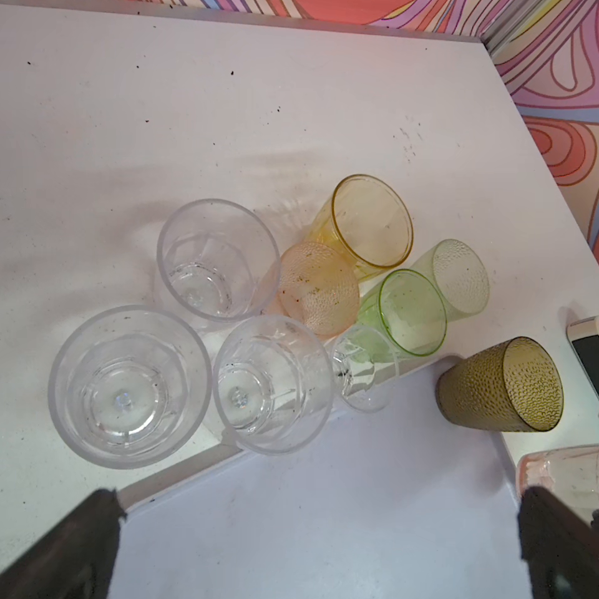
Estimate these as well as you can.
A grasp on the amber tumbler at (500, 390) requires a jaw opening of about 7 centimetres.
